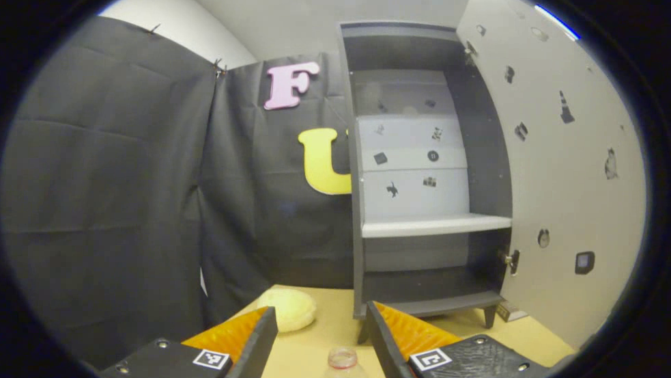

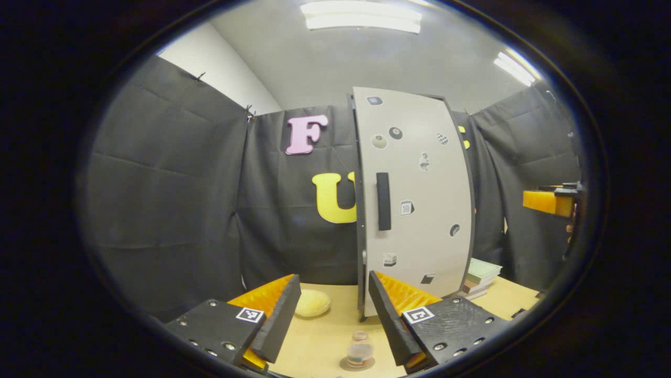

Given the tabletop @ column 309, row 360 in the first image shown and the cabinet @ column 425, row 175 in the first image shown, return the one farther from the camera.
cabinet

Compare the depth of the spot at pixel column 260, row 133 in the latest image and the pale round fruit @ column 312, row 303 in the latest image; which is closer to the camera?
pale round fruit @ column 312, row 303 in the latest image

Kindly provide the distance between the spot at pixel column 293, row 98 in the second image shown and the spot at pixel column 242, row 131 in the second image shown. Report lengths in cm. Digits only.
184.1

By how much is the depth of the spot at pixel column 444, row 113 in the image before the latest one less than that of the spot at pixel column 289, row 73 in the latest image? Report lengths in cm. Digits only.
108.1

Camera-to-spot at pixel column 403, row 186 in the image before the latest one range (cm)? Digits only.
70.8

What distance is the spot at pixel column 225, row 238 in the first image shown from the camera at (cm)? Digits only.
90.2

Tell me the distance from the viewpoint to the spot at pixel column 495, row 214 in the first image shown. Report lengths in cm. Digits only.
46.6

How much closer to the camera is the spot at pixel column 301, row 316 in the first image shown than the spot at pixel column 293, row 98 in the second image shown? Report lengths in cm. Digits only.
191.4

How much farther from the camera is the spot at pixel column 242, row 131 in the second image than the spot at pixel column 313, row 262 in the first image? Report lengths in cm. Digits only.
23.8

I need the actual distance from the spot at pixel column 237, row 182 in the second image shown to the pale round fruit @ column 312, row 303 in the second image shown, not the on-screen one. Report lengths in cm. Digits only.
95.3

